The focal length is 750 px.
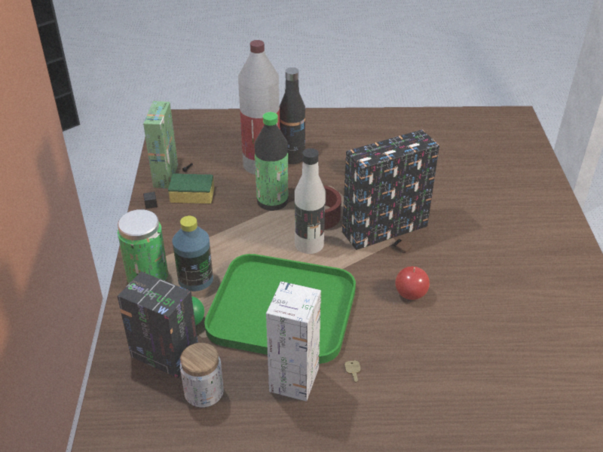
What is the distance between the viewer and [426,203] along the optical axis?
5.114 feet

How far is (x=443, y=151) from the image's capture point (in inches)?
71.50

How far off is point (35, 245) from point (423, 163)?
3.056 ft

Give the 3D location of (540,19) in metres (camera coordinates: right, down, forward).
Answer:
(1.257, -1.087, 3.960)

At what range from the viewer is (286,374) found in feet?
4.057

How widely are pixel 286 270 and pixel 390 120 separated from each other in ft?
1.990

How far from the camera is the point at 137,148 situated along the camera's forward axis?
3.060 meters

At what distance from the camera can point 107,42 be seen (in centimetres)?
374.6

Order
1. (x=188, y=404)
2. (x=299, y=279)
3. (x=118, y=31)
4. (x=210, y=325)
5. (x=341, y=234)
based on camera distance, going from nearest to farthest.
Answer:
(x=188, y=404), (x=210, y=325), (x=299, y=279), (x=341, y=234), (x=118, y=31)

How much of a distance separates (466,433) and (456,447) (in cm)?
3.3

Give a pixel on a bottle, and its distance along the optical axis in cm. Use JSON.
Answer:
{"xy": [310, 206], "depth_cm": 145.8}

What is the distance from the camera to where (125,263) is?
142.7 cm

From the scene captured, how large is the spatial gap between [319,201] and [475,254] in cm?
35.0

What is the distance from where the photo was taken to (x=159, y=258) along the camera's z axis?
1.427 m

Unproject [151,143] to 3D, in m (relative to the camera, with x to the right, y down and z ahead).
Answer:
(-0.322, -0.178, 1.625)

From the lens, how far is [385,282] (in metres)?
1.480

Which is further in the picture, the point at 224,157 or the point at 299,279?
the point at 224,157

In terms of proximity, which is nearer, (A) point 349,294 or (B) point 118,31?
(A) point 349,294
